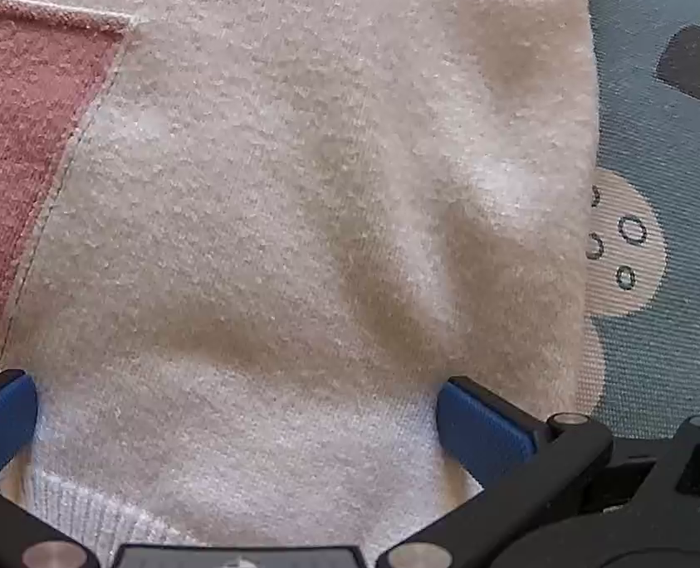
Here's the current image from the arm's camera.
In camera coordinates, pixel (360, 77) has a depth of 17 cm.
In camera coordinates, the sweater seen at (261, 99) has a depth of 16 cm.
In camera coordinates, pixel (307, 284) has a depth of 15 cm.
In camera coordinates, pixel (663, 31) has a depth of 20 cm.
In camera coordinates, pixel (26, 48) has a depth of 15 cm.
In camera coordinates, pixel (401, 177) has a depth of 16 cm.
